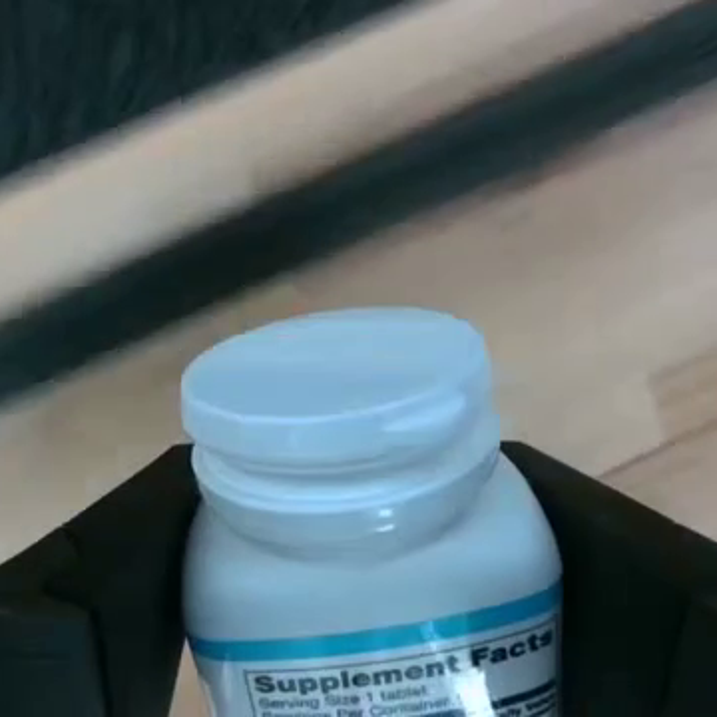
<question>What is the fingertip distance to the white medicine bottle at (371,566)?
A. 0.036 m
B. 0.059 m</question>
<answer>A. 0.036 m</answer>
